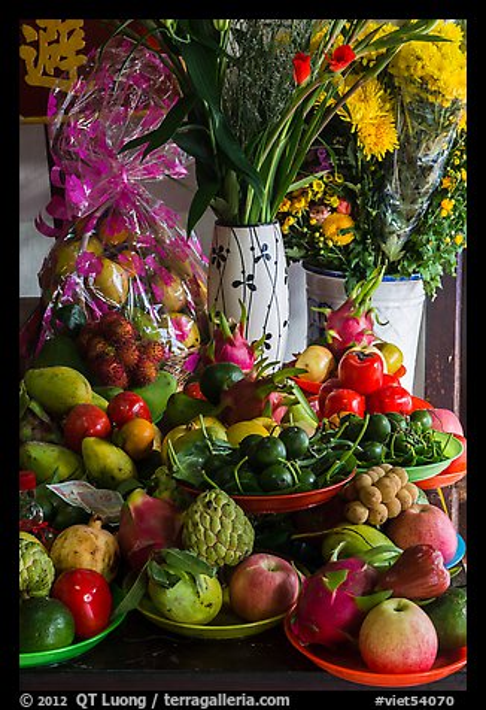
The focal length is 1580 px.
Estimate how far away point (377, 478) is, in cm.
168.7
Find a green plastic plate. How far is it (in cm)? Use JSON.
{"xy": [210, 628], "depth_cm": 156.0}
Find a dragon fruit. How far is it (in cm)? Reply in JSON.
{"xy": [336, 601], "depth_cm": 152.1}
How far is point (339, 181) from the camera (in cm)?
257.3
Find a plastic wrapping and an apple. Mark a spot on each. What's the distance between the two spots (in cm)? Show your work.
Plastic wrapping: pixel (120, 215), depth ≈ 251.1 cm
Apple: pixel (398, 637), depth ≈ 148.7 cm
Offset across the image ≈ 59.6 cm
Depth offset = 251.1 - 148.7 = 102.4 cm
Total distance = √(offset across the image² + depth offset²) = √(59.6² + 102.4²) = 118.5 cm
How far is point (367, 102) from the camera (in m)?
2.47
